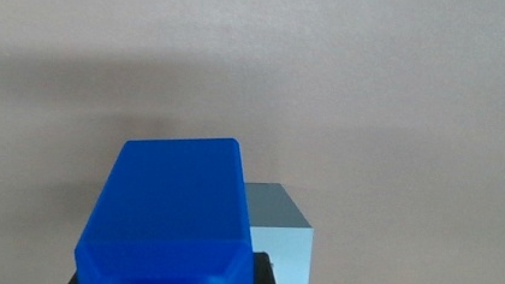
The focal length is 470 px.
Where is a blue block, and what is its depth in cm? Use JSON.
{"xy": [164, 246], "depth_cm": 11.8}
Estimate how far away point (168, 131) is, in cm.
31.9
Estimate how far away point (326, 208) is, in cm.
33.4
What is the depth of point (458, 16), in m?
0.322
